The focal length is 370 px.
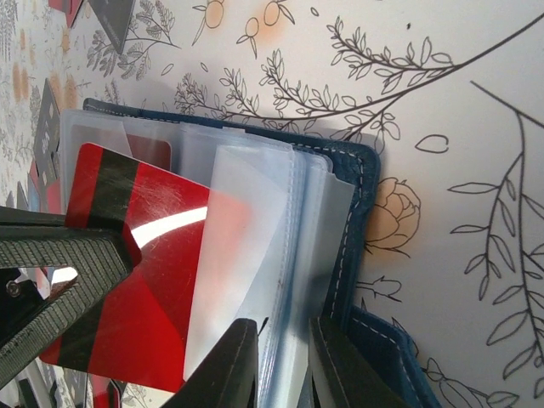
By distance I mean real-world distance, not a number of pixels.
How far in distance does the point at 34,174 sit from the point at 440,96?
1.252 ft

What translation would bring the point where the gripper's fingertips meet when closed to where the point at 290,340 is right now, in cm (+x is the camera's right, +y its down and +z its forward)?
(0.1, 0.3, 0.4)

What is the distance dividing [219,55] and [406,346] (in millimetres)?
107

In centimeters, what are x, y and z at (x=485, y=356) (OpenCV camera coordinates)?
(4.3, 3.1, 7.1)

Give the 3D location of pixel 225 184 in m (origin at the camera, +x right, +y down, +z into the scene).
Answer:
(-0.014, -0.006, 0.109)

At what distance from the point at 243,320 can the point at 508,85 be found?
75 mm

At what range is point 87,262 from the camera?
110mm

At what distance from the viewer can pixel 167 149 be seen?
5.59 inches

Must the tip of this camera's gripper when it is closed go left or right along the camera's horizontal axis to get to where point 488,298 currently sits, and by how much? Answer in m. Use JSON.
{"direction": "right", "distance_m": 0.038}

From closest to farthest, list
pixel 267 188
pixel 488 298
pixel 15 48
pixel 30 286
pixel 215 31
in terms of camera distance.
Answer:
pixel 488 298, pixel 267 188, pixel 215 31, pixel 30 286, pixel 15 48

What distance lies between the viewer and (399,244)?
0.271 ft

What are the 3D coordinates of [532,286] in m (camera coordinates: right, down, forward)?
(0.047, 0.015, 0.064)

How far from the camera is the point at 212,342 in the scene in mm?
119

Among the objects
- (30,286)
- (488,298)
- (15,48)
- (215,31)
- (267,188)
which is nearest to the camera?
(488,298)

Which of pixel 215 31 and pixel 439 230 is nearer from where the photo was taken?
pixel 439 230

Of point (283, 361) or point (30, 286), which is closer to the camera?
point (283, 361)

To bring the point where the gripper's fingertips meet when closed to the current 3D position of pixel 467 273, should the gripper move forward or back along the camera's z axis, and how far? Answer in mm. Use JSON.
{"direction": "back", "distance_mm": 23}

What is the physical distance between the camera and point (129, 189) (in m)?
0.11

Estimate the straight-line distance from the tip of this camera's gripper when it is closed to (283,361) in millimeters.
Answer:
11

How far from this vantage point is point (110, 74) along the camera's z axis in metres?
0.20

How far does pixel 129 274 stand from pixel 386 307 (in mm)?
82

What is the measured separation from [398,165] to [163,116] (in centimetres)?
11.1

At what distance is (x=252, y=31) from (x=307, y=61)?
0.084ft

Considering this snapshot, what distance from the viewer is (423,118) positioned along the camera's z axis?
7.6cm

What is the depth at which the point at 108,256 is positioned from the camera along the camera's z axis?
0.11 meters

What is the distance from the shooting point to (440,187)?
7.5 centimetres

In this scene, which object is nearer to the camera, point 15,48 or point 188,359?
point 188,359
